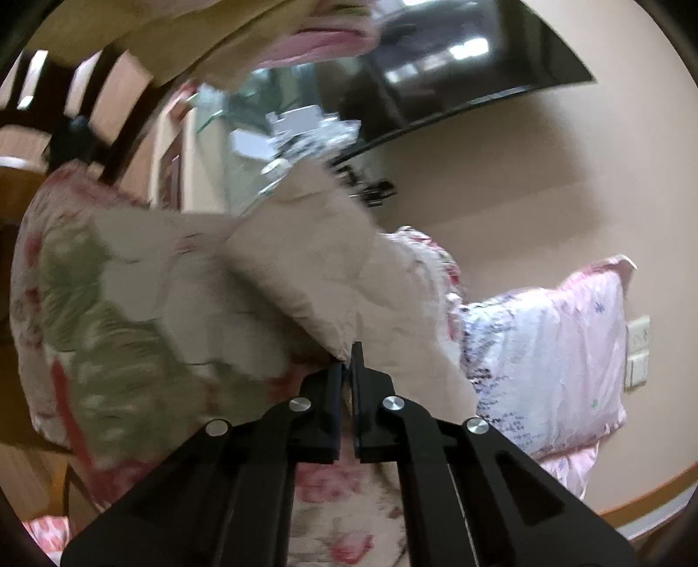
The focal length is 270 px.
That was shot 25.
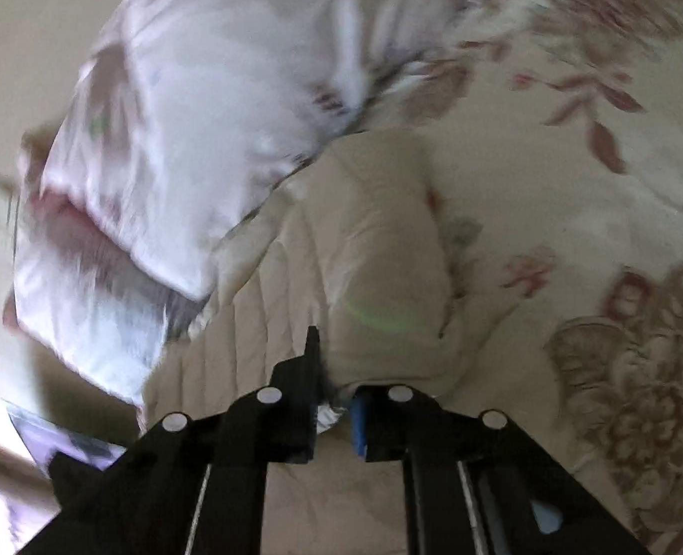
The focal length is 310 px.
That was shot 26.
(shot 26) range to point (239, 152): 10.2 inches
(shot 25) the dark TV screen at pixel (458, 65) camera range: 15.6 inches
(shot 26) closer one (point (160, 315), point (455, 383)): Point (455, 383)
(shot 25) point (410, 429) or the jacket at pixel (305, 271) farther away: The jacket at pixel (305, 271)
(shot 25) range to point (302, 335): 4.8 inches
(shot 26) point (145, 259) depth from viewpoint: 13.6 inches
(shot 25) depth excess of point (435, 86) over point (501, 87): 2.9 inches
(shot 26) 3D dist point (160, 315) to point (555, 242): 18.6 inches
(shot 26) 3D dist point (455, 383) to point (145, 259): 15.2 inches
